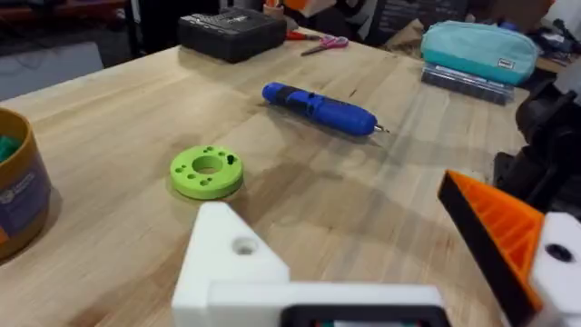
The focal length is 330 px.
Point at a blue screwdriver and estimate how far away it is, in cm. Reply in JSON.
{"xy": [318, 104], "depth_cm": 54.0}
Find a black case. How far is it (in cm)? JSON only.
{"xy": [231, 32], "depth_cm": 70.4}
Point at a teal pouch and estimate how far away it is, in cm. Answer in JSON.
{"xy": [472, 49], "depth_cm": 73.7}
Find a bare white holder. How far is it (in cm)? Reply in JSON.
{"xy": [234, 264], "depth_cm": 12.2}
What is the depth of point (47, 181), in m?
0.331
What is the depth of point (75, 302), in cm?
27.8
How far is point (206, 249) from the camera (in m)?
0.128
